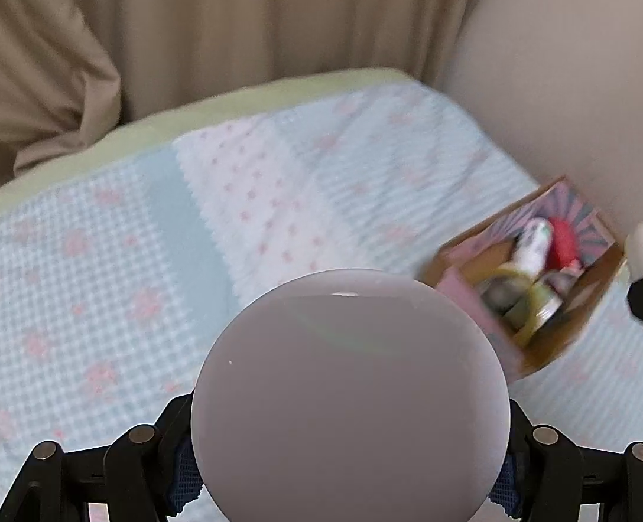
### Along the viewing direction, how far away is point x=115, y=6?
424 millimetres

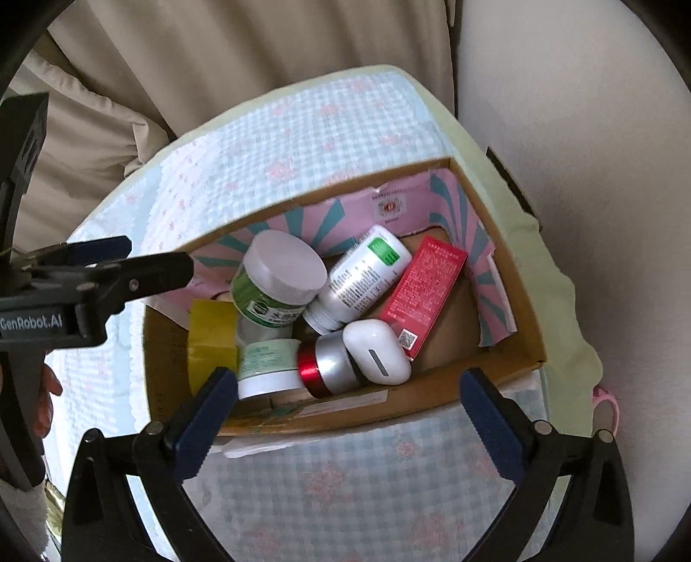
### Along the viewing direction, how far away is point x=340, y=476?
206 millimetres

